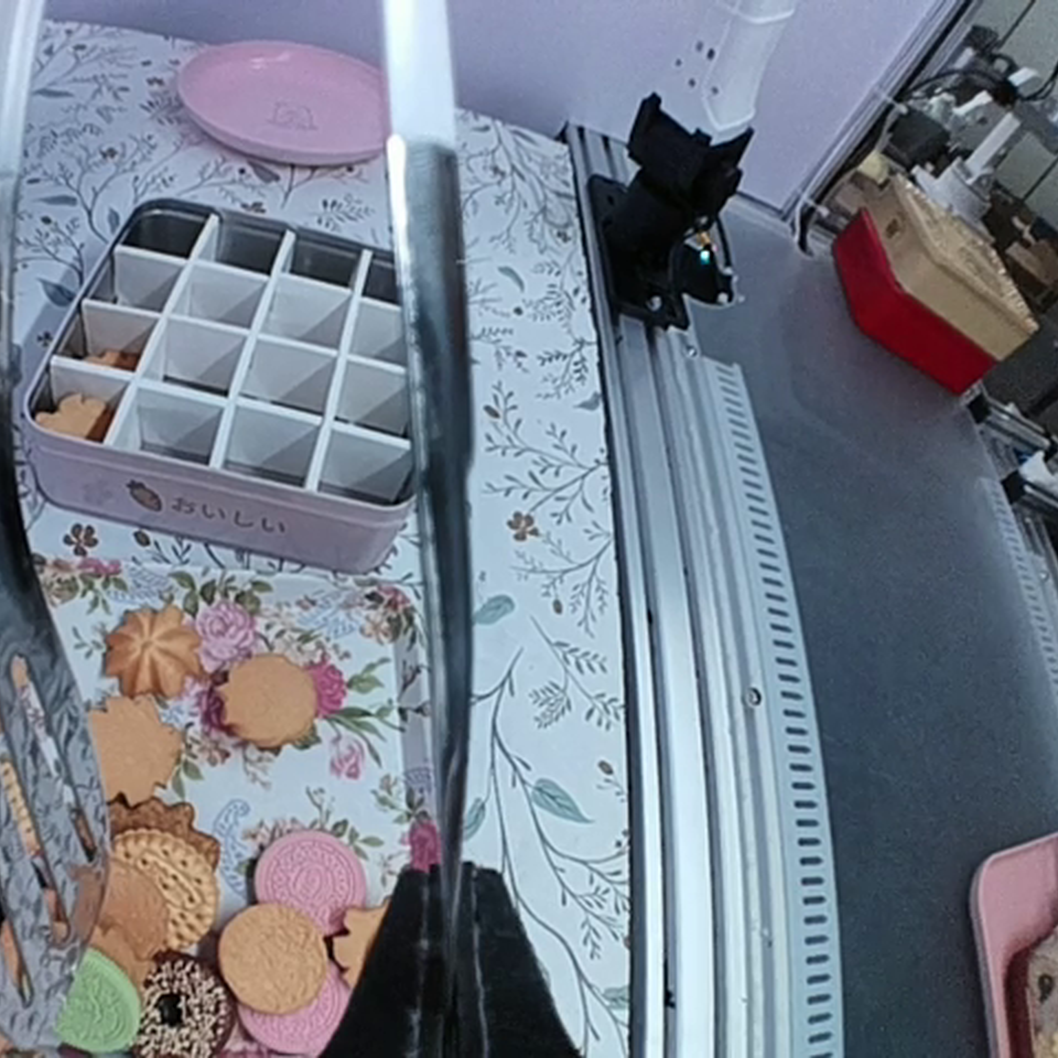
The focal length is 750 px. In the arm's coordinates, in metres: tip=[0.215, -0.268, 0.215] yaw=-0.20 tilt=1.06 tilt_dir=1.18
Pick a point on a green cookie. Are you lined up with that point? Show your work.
Green cookie: pixel (98, 1023)
Going straight down, the gripper lands at: (286, 932)
Gap right in the picture ≈ -0.066 m
Gap up in the picture ≈ -0.042 m
Picture right, in the arm's axes = (cos(yaw), sin(yaw)) = (cos(-0.20), sin(-0.20)) = (0.980, -0.199)
Picture up, in the arm's axes = (-sin(yaw), cos(yaw)) = (0.199, 0.980)
Move = gap right * picture right + gap up * picture up = -0.066 * (0.980, -0.199) + (-0.042) * (0.199, 0.980) = (-0.073, -0.028) m
Target = tip + move = (0.215, -0.268) + (-0.073, -0.028) = (0.142, -0.296) m
Distance to move = sqrt((-0.073)^2 + (-0.028)^2) = 0.078 m
Lined up (within 0.02 m)? 0.078 >= 0.02, so no
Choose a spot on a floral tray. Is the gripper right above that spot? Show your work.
Floral tray: pixel (353, 783)
Going straight down, the gripper lands at: (286, 932)
Gap right in the picture ≈ 0.026 m
Gap up in the picture ≈ 0.067 m
Picture right, in the arm's axes = (cos(yaw), sin(yaw)) = (cos(-0.20), sin(-0.20)) = (0.980, -0.199)
Picture up, in the arm's axes = (-sin(yaw), cos(yaw)) = (0.199, 0.980)
Move = gap right * picture right + gap up * picture up = 0.026 * (0.980, -0.199) + 0.067 * (0.199, 0.980) = (0.039, 0.060) m
Target = tip + move = (0.215, -0.268) + (0.039, 0.060) = (0.254, -0.208) m
Distance to move = sqrt(0.039^2 + 0.060^2) = 0.072 m
Lined up (within 0.02 m)? 0.072 >= 0.02, so no
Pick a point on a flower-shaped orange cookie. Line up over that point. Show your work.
Flower-shaped orange cookie: pixel (153, 651)
Going straight down, the gripper lands at: (286, 932)
Gap right in the picture ≈ -0.064 m
Gap up in the picture ≈ 0.106 m
Picture right, in the arm's axes = (cos(yaw), sin(yaw)) = (cos(-0.20), sin(-0.20)) = (0.980, -0.199)
Picture up, in the arm's axes = (-sin(yaw), cos(yaw)) = (0.199, 0.980)
Move = gap right * picture right + gap up * picture up = -0.064 * (0.980, -0.199) + 0.106 * (0.199, 0.980) = (-0.042, 0.117) m
Target = tip + move = (0.215, -0.268) + (-0.042, 0.117) = (0.173, -0.151) m
Distance to move = sqrt((-0.042)^2 + 0.117^2) = 0.124 m
Lined up to begin with (within 0.02 m)? 0.124 >= 0.02, so no
